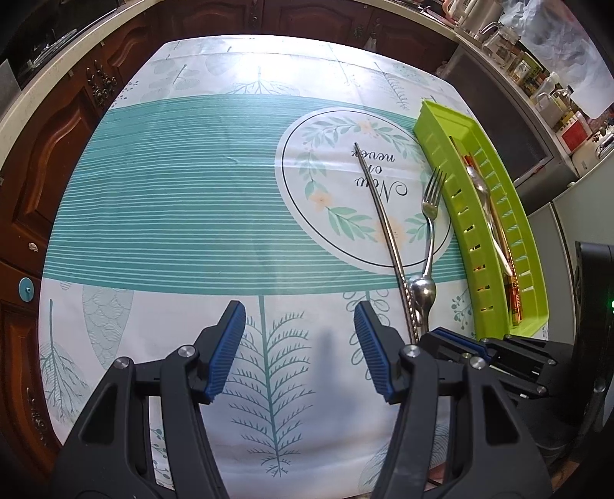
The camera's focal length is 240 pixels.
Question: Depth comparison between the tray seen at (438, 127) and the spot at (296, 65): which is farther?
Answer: spot at (296, 65)

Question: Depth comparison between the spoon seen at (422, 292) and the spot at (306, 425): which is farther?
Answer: spoon seen at (422, 292)

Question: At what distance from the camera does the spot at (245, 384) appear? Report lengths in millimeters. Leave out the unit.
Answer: 138

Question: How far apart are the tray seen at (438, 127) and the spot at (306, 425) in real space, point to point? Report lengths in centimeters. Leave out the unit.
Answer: 31.5

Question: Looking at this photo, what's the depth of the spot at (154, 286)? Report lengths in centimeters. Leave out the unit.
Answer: 15.0

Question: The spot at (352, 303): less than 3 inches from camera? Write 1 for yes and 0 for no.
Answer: 0

